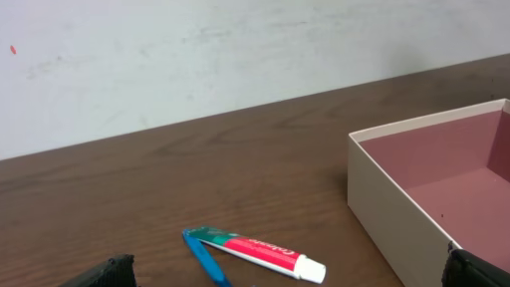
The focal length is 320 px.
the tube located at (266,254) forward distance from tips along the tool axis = 15 cm
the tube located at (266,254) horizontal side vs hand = left
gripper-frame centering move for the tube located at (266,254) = 2 cm to the left, then 14 cm down
